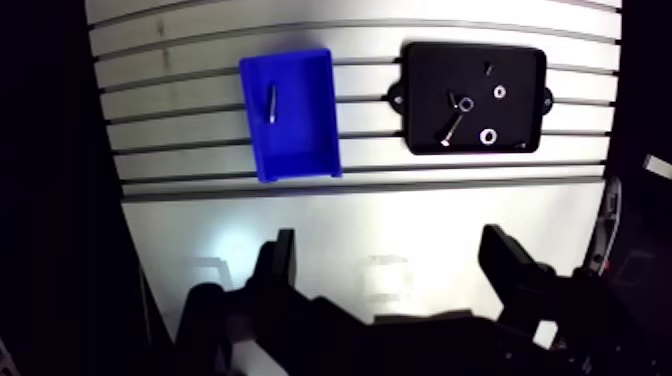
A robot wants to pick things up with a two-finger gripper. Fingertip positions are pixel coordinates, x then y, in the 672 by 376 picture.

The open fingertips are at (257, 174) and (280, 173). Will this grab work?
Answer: No

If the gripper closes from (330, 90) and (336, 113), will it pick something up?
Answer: No

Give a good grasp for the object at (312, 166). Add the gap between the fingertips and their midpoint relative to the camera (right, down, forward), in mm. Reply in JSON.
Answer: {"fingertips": [[240, 117], [273, 111]], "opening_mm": 43, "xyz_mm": [-79, -94, 459]}

